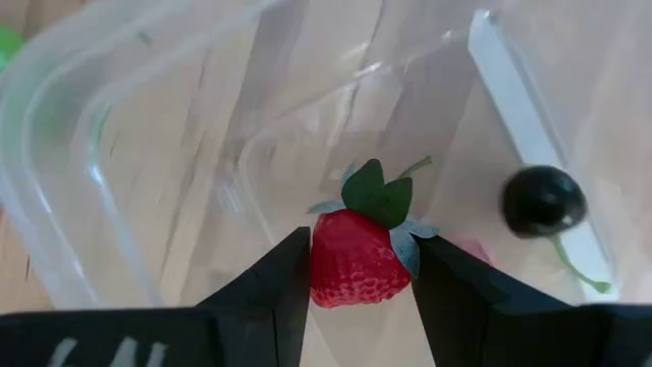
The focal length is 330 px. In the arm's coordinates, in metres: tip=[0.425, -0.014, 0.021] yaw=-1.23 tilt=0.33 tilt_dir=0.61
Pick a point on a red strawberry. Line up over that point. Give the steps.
Red strawberry: at (352, 259)
Where the gripper would land: (361, 240)
Offset right in the picture ≈ -0.002 m
Offset up in the picture ≈ -0.002 m
Picture right, in the arm's axes = (cos(yaw), sin(yaw)) = (cos(-1.23), sin(-1.23)) = (0.334, -0.942)
Picture up, in the arm's axes = (-sin(yaw), cos(yaw)) = (0.942, 0.334)
Move = offset right × picture right + offset up × picture up = -0.002 × (0.334, -0.942) + (-0.002) × (0.942, 0.334) = (-0.003, 0.001) m
Target = tip + move = (0.425, -0.014) + (-0.003, 0.001) = (0.422, -0.013) m
Distance to move = √((-0.003)² + 0.001²) = 0.003 m
Already lined up (within 0.02 m)? 0.003 < 0.02, so yes
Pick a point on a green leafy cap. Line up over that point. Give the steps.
Green leafy cap: at (375, 194)
Where the gripper would land: (361, 240)
Offset right in the picture ≈ 0.005 m
Offset up in the picture ≈ 0.016 m
Picture right, in the arm's axes = (cos(yaw), sin(yaw)) = (cos(-1.23), sin(-1.23)) = (0.334, -0.942)
Picture up, in the arm's axes = (-sin(yaw), cos(yaw)) = (0.942, 0.334)
Move = offset right × picture right + offset up × picture up = 0.005 × (0.334, -0.942) + 0.016 × (0.942, 0.334) = (0.017, 0.001) m
Target = tip + move = (0.425, -0.014) + (0.017, 0.001) = (0.442, -0.013) m
Distance to move = √(0.017² + 0.001²) = 0.017 m
Already lined up (within 0.02 m)? 0.017 < 0.02, so yes
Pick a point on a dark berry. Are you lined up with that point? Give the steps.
Dark berry: at (542, 200)
Where the gripper would land: (361, 240)
Offset right in the picture ≈ 0.066 m
Offset up in the picture ≈ 0.014 m
Picture right, in the arm's axes = (cos(yaw), sin(yaw)) = (cos(-1.23), sin(-1.23)) = (0.334, -0.942)
Picture up, in the arm's axes = (-sin(yaw), cos(yaw)) = (0.942, 0.334)
Move = offset right × picture right + offset up × picture up = 0.066 × (0.334, -0.942) + 0.014 × (0.942, 0.334) = (0.035, -0.057) m
Target = tip + move = (0.425, -0.014) + (0.035, -0.057) = (0.460, -0.071) m
Distance to move = √(0.035² + (-0.057)²) = 0.067 m
Lined up (within 0.02 m)? 0.067 ≥ 0.02, so no
